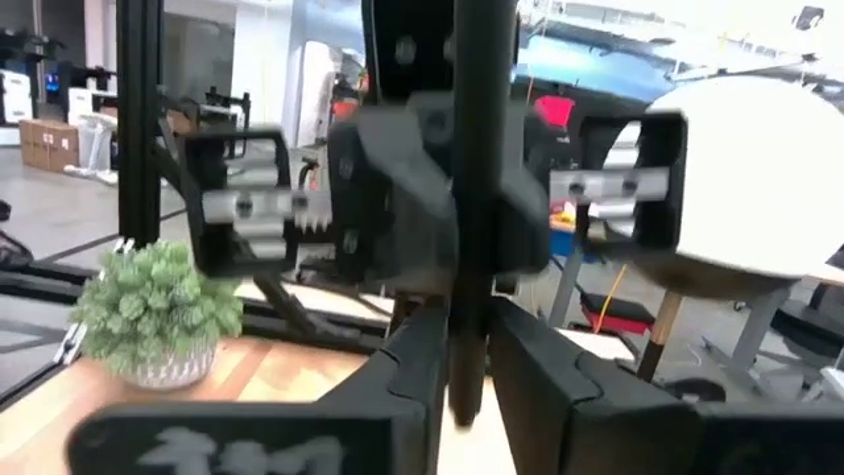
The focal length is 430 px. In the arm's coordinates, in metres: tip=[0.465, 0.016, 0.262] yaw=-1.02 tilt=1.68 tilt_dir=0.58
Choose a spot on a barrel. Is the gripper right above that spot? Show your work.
Barrel: pixel (478, 198)
Spot straight below the gripper: (460, 335)
Offset right in the image ~ -0.004 m
Offset up in the image ~ -0.008 m (measured parallel to the ground, though from here the point appears above the landing spot)
Image right, in the arm's axes = (cos(yaw), sin(yaw)) = (cos(-1.02), sin(-1.02)) = (0.523, -0.852)
Image up, in the arm's axes = (-sin(yaw), cos(yaw)) = (0.852, 0.523)
Move = offset right * image right + offset up * image up = -0.004 * (0.523, -0.852) + (-0.008) * (0.852, 0.523) = (-0.009, -0.001) m
Target = tip + move = (0.465, 0.016) + (-0.009, -0.001) = (0.456, 0.015) m
Length of the move = sqrt((-0.009)**2 + (-0.001)**2) = 0.009 m
Lined up (within 0.02 m)? 0.009 < 0.02, so yes
